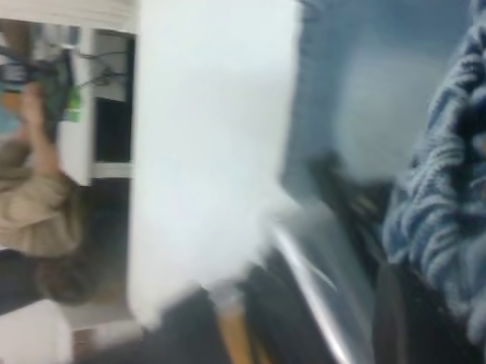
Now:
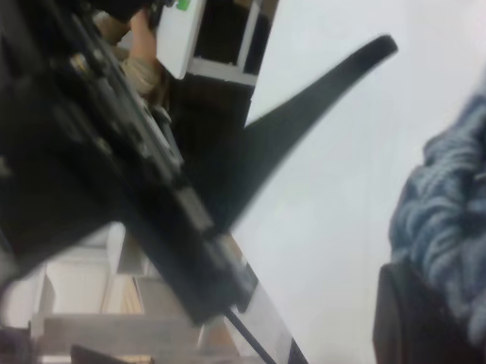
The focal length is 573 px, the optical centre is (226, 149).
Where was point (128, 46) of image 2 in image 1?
[32, 164]
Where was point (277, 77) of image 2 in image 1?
[146, 169]
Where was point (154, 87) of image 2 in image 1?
[65, 198]
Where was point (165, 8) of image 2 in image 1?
[59, 122]
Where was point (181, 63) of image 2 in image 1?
[83, 170]
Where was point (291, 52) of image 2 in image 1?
[151, 145]
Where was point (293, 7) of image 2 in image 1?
[146, 108]
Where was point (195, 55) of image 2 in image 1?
[97, 160]
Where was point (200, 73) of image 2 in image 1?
[105, 175]
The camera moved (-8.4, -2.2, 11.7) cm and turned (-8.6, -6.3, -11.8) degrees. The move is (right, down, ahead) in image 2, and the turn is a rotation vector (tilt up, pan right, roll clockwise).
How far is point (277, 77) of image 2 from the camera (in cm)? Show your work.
Same point in image 1: (146, 169)
Lens distortion: small
Corrected for the turn = (146, 169) rotated by (8.6, 6.3, 11.8) degrees = (215, 73)
Parallax in x = 215 - 277 = -62 px
Pixels from centre = 215 - 226 = -11 px
Depth = (focal length * move right - pixels from centre * move ahead) / parallax = (573 * (-8.4) - (-11) * 11.7) / (-62) = (-4813.2 - (-128.7)) / (-62) = -4684.5 / (-62) = 75.6 cm
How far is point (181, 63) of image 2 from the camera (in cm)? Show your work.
Same point in image 1: (83, 170)
Lens distortion: small
Corrected for the turn = (83, 170) rotated by (8.6, 6.3, 11.8) degrees = (155, 62)
Parallax in x = 155 - 181 = -26 px
Pixels from centre = 155 - 226 = -71 px
Depth = (focal length * move right - pixels from centre * move ahead) / parallax = (573 * (-8.4) - (-71) * 11.7) / (-26) = (-4813.2 - (-830.7)) / (-26) = -3982.5 / (-26) = 153.2 cm
